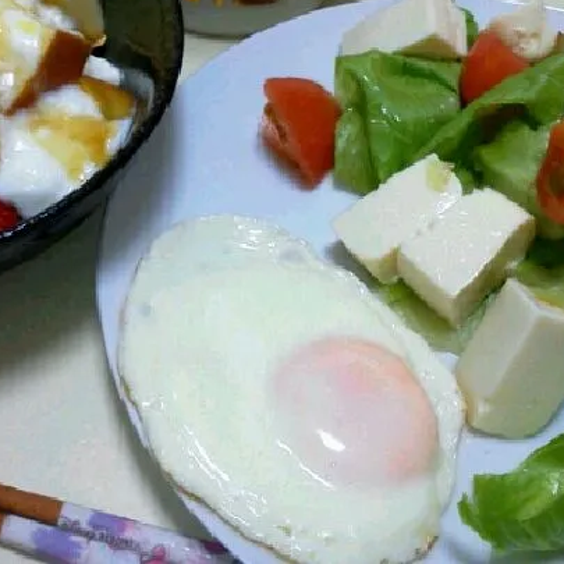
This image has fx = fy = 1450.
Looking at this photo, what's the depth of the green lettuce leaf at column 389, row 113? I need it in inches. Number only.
16.1
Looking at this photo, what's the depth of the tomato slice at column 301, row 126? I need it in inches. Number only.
15.8
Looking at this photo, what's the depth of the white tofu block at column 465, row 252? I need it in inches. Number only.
14.7
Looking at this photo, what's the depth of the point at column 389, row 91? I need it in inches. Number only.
16.2
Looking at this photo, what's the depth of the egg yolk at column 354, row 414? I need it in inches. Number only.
13.8
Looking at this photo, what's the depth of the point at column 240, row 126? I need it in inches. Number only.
16.3
